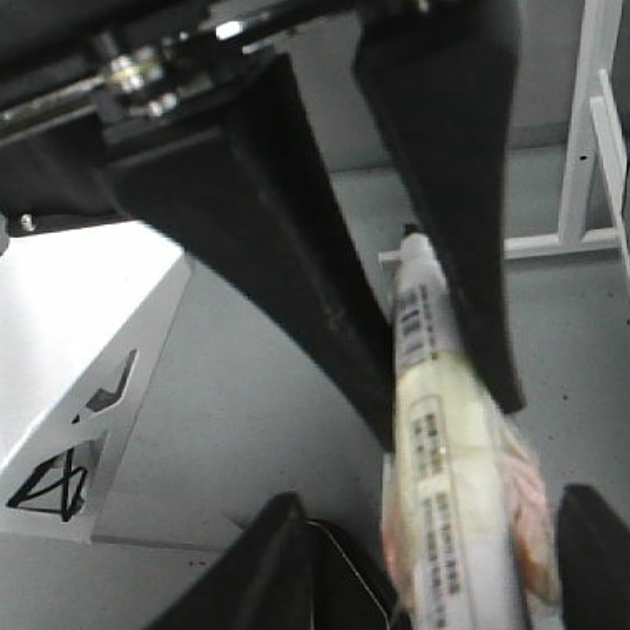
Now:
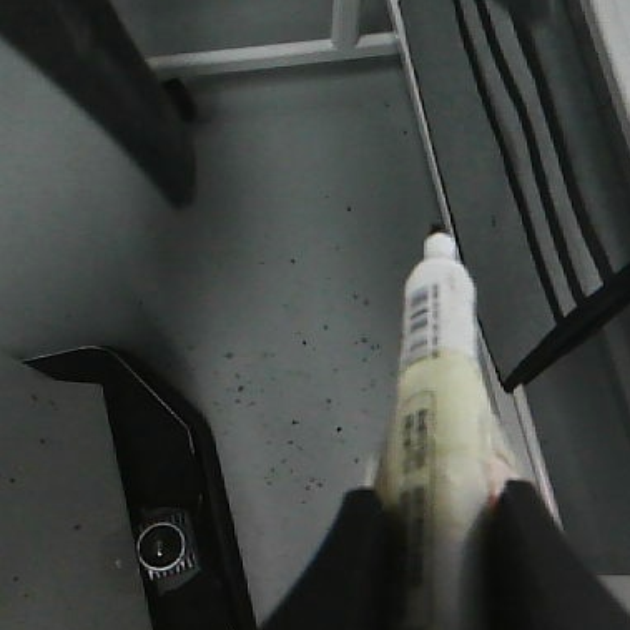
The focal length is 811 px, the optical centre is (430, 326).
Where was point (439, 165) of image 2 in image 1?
out of view
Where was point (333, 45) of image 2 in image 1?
[558, 240]
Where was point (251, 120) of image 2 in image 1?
hidden
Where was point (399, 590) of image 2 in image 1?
on the gripper
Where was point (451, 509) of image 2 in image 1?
moved
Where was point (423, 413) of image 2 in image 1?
moved
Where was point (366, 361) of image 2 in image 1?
hidden
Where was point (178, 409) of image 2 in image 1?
[380, 594]
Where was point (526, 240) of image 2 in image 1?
out of view
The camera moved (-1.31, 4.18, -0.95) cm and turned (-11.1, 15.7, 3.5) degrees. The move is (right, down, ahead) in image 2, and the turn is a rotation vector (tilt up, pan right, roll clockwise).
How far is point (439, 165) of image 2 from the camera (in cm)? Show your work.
In image 1: out of view, so can't triangulate
Depth ≈ 72.6 cm
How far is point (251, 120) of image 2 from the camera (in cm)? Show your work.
In image 1: hidden, so can't triangulate
Depth ≈ 120.4 cm
